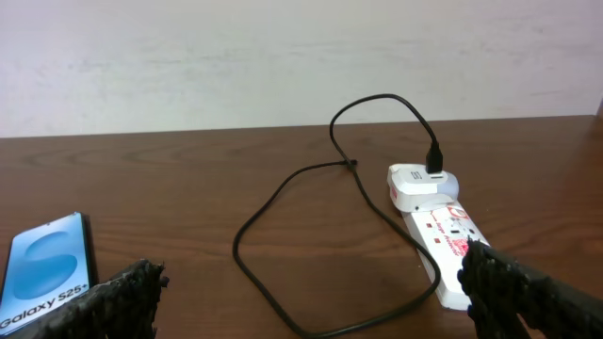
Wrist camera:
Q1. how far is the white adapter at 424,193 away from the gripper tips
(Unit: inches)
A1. about 10.4in

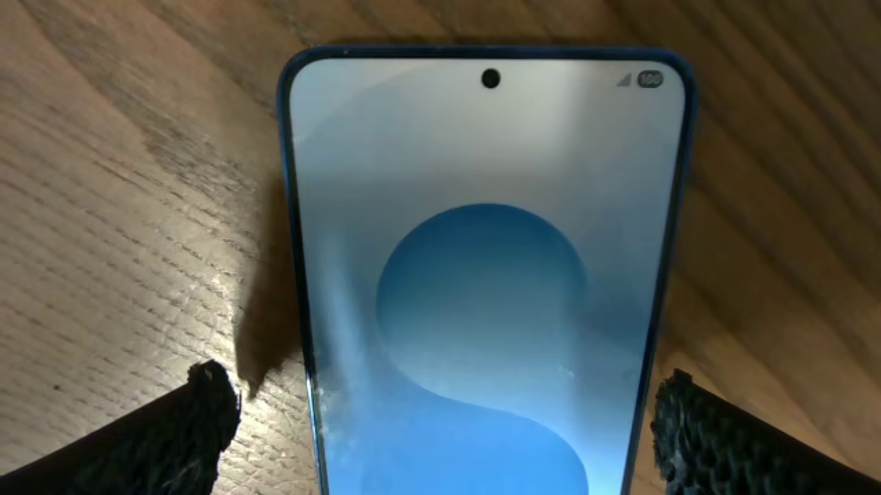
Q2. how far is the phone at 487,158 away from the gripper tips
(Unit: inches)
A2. about 2.1in

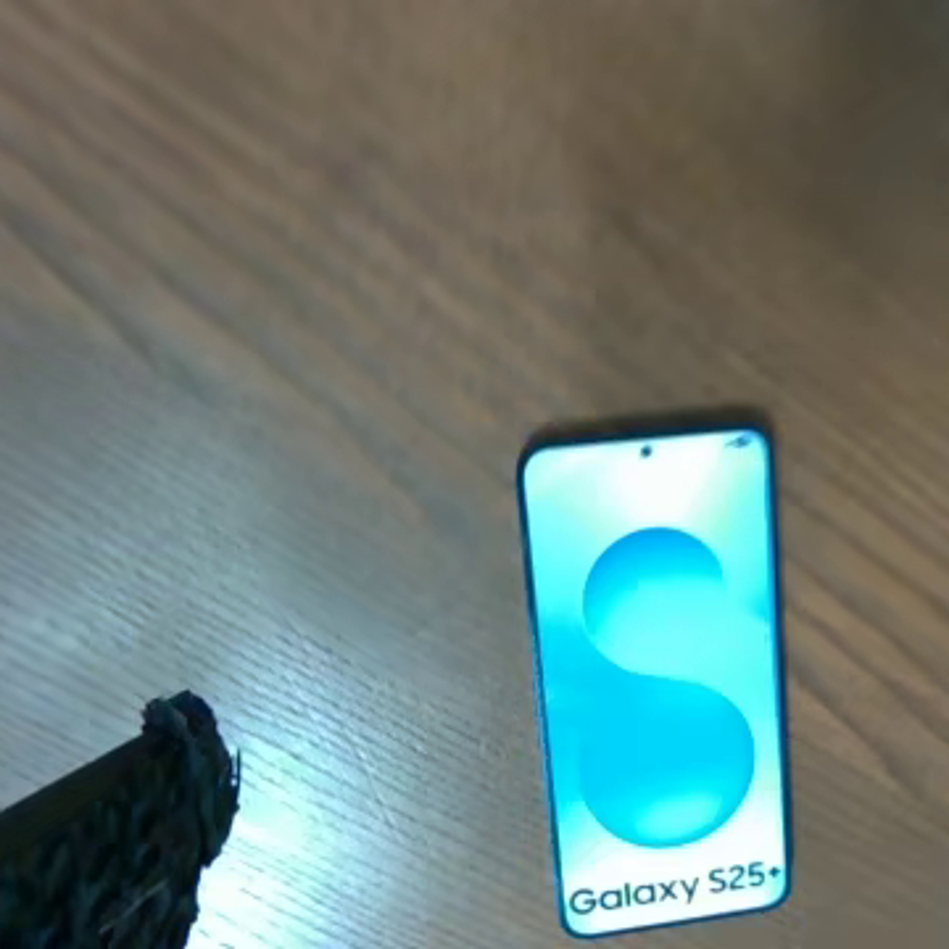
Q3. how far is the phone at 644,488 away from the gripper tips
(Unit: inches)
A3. about 6.2in

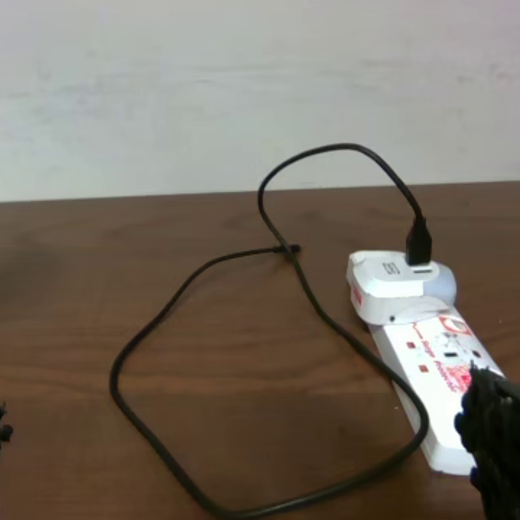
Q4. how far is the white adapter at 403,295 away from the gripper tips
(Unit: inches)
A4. about 10.5in

